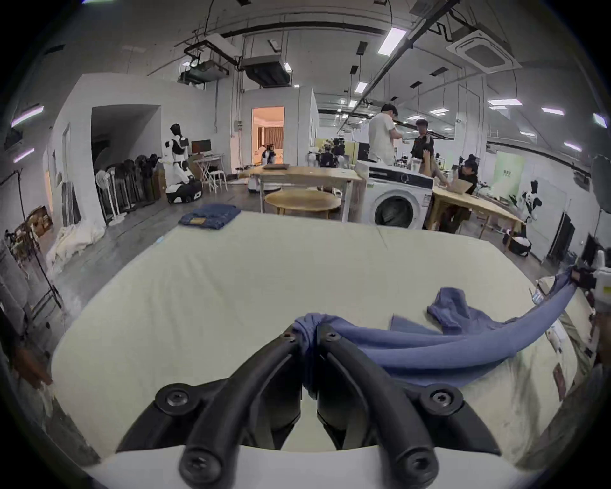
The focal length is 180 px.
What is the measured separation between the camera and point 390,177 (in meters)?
1.20

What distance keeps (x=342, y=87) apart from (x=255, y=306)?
9.31 m

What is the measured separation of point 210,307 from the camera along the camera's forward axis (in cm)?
38.0

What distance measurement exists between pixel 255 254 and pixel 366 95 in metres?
8.38

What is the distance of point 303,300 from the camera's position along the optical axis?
0.44 m

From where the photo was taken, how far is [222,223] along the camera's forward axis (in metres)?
0.76

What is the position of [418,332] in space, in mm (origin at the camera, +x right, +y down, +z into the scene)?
(260, 202, 335)

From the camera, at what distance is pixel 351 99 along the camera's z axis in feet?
20.74

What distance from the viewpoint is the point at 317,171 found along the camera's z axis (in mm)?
1486

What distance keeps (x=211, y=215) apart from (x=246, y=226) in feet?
0.62

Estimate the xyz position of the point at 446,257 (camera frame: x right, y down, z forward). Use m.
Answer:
(0.636, 0.056, 0.661)

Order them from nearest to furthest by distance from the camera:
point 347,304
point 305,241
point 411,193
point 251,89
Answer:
point 347,304 → point 305,241 → point 411,193 → point 251,89

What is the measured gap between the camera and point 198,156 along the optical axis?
3.89 meters

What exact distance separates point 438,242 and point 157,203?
14.930 feet

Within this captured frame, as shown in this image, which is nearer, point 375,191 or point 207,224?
point 207,224

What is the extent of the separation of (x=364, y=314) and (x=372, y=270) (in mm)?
198

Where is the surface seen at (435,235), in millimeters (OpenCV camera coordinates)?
(738, -53, 866)

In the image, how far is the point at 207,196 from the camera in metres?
3.31

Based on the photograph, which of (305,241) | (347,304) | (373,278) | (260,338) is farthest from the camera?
(305,241)

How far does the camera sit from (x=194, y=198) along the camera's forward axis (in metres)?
2.98

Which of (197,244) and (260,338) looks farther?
(197,244)

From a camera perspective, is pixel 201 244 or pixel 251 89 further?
pixel 251 89

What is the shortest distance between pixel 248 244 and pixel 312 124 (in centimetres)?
671.7
